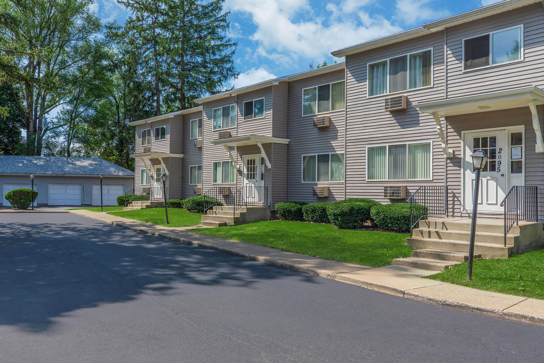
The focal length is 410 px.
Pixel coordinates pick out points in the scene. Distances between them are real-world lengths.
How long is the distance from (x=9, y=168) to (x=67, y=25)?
53.8ft

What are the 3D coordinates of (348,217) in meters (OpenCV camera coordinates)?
(2.62, 1.25, 13.91)

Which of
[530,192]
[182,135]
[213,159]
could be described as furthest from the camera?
[182,135]

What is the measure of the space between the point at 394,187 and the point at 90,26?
40664 millimetres

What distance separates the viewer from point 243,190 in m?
20.8

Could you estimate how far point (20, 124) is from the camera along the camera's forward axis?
4500 centimetres

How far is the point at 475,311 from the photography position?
5.95 m

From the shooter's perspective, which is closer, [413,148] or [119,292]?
[119,292]

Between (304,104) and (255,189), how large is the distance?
4.74m

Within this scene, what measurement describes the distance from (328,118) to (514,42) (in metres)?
7.45

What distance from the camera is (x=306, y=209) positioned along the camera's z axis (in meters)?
16.5

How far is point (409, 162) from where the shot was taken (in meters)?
14.2

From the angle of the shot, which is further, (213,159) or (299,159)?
(213,159)

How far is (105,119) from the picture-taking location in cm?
4578

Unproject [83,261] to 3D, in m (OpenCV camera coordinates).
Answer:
(-4.48, 1.91, 9.66)

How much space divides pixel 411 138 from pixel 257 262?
755 cm

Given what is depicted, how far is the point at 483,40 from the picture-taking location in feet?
40.2

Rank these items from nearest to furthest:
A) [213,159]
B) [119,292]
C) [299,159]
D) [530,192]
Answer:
[119,292] → [530,192] → [299,159] → [213,159]

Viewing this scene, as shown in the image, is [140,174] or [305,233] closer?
[305,233]

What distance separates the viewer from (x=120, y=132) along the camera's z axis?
1779 inches

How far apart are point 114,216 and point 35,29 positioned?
93.3ft

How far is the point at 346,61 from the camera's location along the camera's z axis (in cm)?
1605

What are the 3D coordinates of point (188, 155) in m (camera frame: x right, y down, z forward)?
(-5.82, -1.78, 28.08)
